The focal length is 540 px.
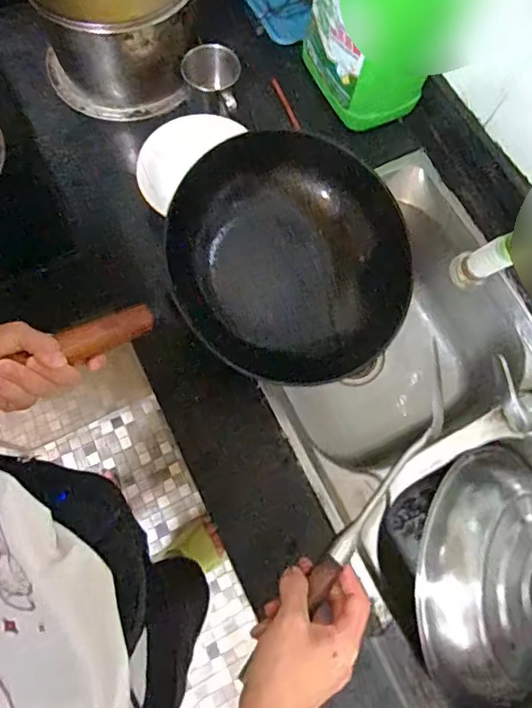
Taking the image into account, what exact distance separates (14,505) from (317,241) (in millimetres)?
415

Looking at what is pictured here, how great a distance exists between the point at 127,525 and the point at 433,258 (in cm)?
56.0

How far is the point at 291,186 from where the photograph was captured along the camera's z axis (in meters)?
0.61

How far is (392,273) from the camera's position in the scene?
0.65 m

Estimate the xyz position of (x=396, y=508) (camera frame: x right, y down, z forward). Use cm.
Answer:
(18.6, 21.7, 80.5)

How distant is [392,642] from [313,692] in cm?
26.5

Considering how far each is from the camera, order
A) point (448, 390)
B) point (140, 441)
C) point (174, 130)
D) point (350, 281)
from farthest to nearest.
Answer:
point (140, 441)
point (448, 390)
point (174, 130)
point (350, 281)

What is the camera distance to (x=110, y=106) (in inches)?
30.38

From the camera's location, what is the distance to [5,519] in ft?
1.39

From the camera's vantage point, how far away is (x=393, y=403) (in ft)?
2.98

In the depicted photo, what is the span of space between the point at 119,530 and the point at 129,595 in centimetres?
5.6

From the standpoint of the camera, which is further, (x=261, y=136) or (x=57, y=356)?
(x=261, y=136)

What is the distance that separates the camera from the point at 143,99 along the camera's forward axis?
77.6 cm

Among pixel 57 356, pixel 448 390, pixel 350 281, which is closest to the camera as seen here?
pixel 57 356

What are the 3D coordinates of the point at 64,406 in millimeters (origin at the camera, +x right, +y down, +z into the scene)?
(-517, 129, 1388)

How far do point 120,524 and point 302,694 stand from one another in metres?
0.22

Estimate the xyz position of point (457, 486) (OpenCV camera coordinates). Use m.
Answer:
(0.239, 0.163, 0.703)

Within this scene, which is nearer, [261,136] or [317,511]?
[261,136]

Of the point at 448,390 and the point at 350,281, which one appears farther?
the point at 448,390

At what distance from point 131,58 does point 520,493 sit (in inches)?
29.91

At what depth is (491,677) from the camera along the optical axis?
26.68 inches

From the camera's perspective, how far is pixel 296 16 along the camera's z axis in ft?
2.72

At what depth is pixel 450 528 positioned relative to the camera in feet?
2.29
